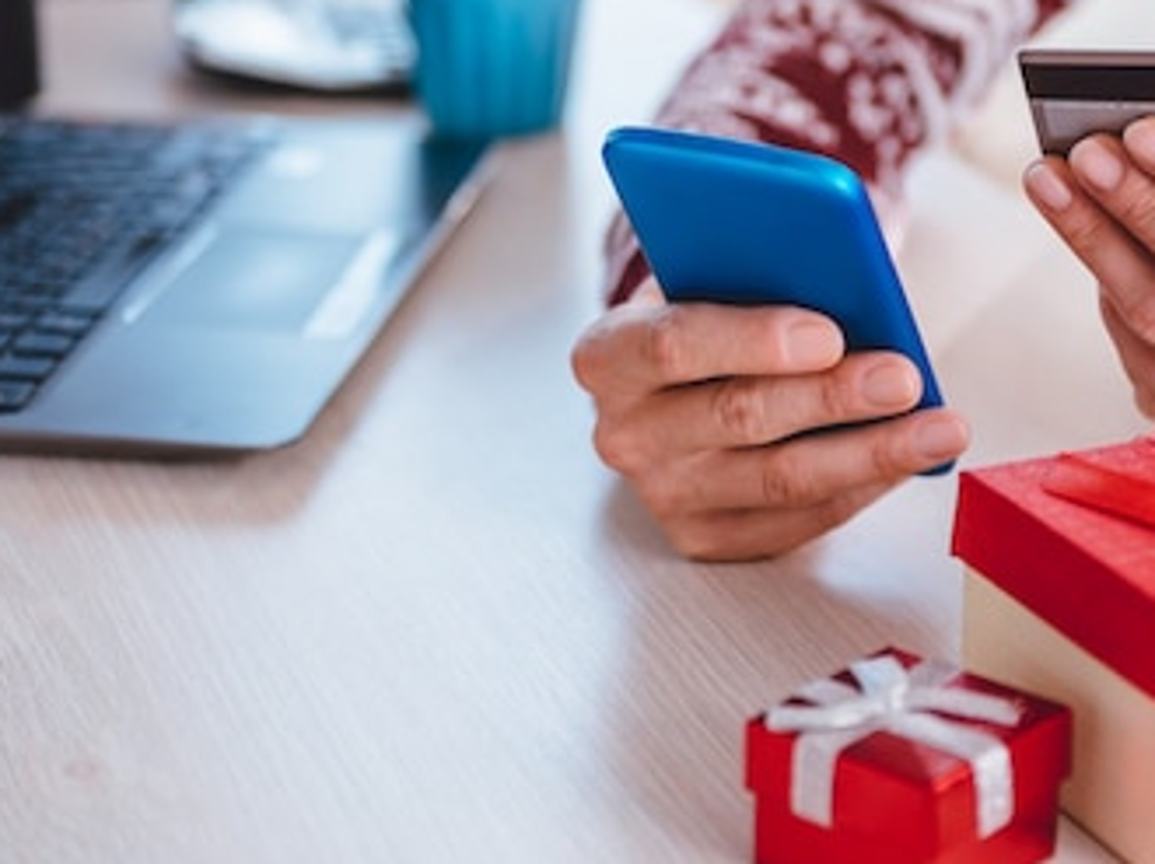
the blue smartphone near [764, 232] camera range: 85.4 cm
